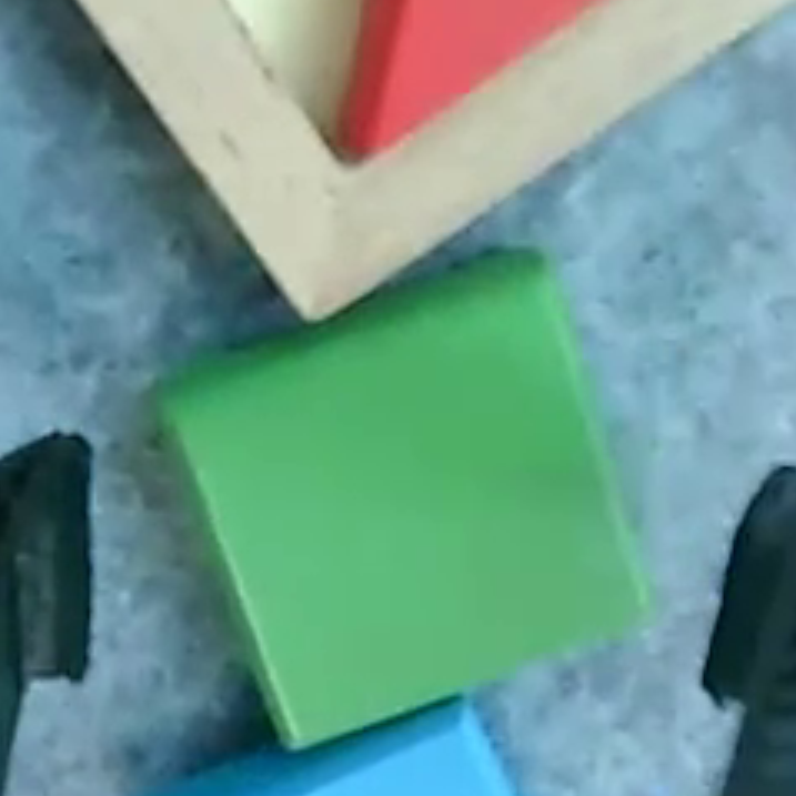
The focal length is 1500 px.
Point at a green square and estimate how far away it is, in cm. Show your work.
Pixel: (398, 464)
Edge pixels: (220, 563), (597, 431)
Size in pixels = sqrt((597 - 220)**2 + (563 - 431)**2) = 399 px
True size ~ 3.4 cm
Depth = focal length * true size / size in pixels = 1500 * 3.4 / 399 = 12.8 cm
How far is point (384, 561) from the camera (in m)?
0.13
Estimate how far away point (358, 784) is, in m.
0.13
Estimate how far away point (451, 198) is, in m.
0.12
